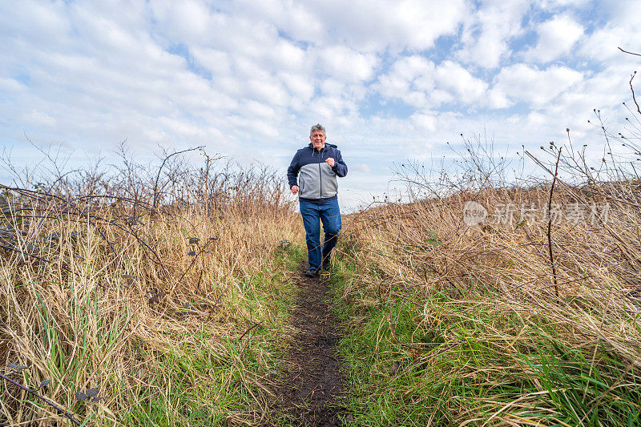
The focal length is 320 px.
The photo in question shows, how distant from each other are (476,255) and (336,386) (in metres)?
1.49

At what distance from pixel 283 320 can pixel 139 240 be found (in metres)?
1.58

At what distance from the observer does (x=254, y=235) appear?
5.01 metres

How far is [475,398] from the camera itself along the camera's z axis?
58.7 inches

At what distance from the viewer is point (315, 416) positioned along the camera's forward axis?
199cm

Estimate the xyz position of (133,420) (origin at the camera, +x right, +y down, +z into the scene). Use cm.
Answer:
(-102, 113, 173)

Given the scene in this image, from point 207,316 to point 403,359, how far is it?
1.68 meters

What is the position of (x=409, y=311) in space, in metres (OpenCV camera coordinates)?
(0.74, 0.81, 2.63)

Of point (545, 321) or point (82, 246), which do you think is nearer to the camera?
point (545, 321)

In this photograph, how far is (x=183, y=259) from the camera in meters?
3.05

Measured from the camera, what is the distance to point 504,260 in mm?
2715

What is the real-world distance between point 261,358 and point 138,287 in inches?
44.3

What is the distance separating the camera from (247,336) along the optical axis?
8.88 feet

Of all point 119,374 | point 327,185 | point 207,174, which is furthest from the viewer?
point 327,185

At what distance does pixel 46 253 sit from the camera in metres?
2.16

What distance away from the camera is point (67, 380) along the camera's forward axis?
66.8 inches

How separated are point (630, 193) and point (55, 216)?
13.9 feet

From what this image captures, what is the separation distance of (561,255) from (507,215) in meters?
1.45

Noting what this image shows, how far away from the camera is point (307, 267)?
603cm

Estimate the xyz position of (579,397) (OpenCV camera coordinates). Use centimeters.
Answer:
(105, 74, 128)

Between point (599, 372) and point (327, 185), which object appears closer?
point (599, 372)

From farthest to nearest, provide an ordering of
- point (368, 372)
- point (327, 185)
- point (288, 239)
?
point (288, 239), point (327, 185), point (368, 372)

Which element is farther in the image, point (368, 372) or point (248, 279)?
point (248, 279)
